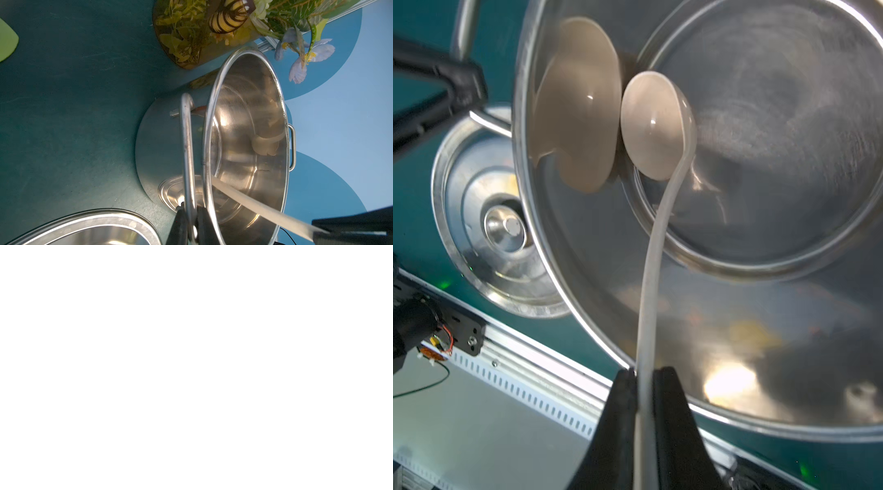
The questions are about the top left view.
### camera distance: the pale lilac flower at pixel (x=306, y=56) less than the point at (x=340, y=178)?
yes

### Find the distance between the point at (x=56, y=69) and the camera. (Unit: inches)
I'd say 6.8 inches.

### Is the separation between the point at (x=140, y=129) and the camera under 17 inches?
yes

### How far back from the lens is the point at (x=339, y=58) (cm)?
About 52.6 centimeters.

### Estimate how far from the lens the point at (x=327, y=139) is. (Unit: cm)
That's 56.9 centimeters.

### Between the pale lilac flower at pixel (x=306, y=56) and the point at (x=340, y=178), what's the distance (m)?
My estimate is 0.628 meters.

